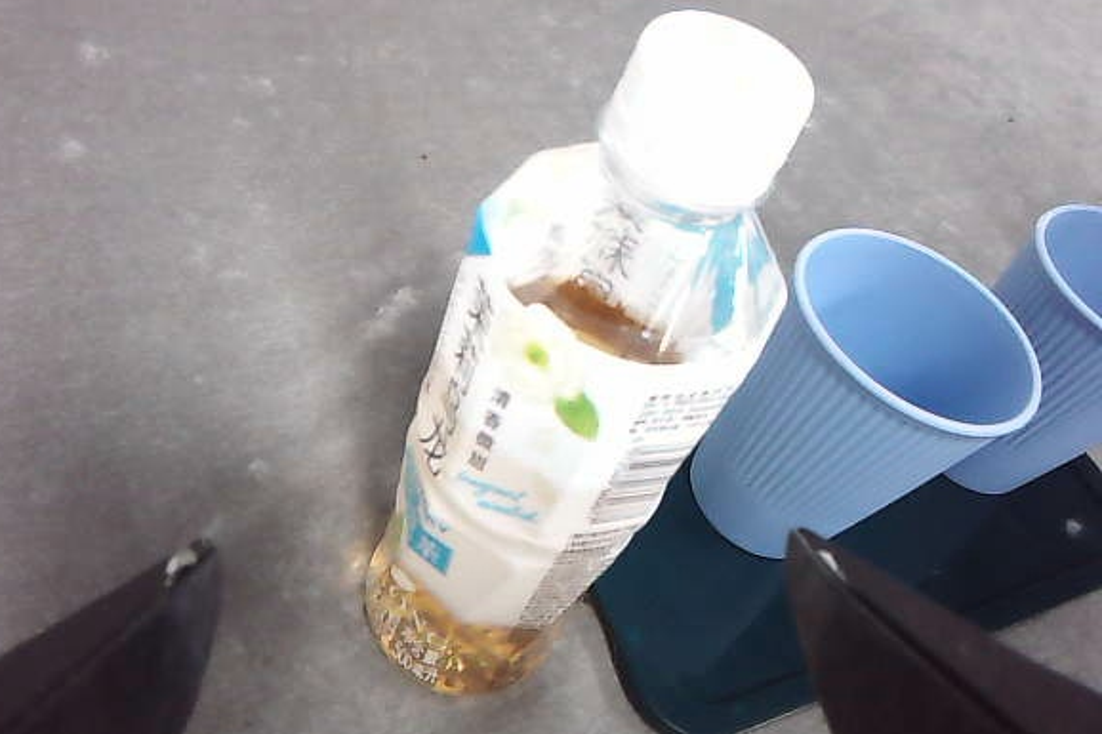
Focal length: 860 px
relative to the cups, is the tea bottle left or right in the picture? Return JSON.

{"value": "left"}

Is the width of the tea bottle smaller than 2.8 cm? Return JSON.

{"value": false}

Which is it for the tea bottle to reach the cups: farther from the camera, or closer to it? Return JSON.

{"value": "farther"}

